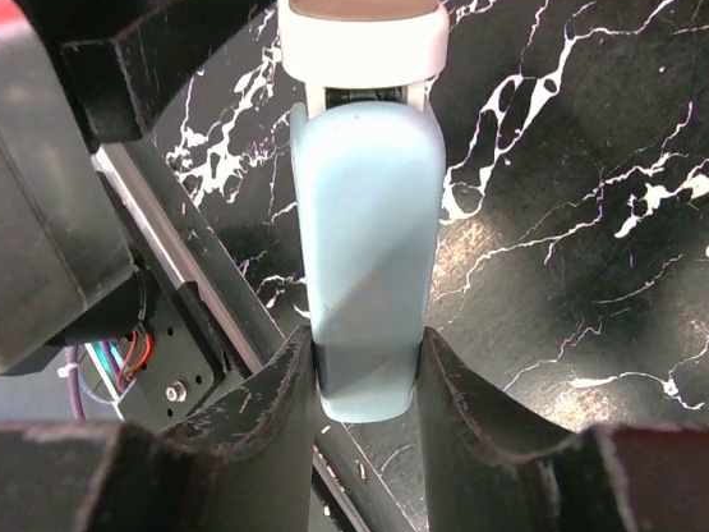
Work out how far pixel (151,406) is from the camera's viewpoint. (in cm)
approximately 36.2 centimetres
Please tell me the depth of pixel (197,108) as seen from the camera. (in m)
approximately 0.340 metres
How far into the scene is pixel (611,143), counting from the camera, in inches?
approximately 8.2 inches
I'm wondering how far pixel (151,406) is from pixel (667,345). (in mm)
approximately 326 millimetres
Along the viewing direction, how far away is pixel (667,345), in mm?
approximately 199 millimetres
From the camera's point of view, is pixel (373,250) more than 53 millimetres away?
yes
